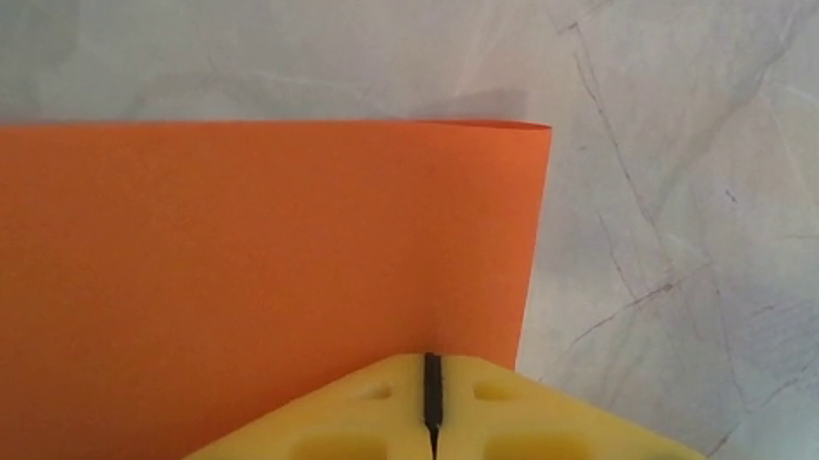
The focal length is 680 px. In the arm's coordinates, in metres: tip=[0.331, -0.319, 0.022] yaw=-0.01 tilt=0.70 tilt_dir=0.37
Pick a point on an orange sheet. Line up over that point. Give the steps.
Orange sheet: at (110, 294)
Going straight down, the gripper lands at: (420, 383)
Offset right in the picture ≈ -0.038 m
Offset up in the picture ≈ 0.025 m
Picture right, in the arm's axes = (cos(yaw), sin(yaw)) = (cos(-0.01), sin(-0.01)) = (1.000, -0.010)
Picture up, in the arm's axes = (-sin(yaw), cos(yaw)) = (0.010, 1.000)
Move = offset right * picture right + offset up * picture up = -0.038 * (1.000, -0.010) + 0.025 * (0.010, 1.000) = (-0.038, 0.025) m
New position = tip + move = (0.331, -0.319) + (-0.038, 0.025) = (0.293, -0.294) m
Length of the move = sqrt((-0.038)^2 + 0.025^2) = 0.045 m
Lined up before moving (within 0.02 m)? 0.045 >= 0.02, so no
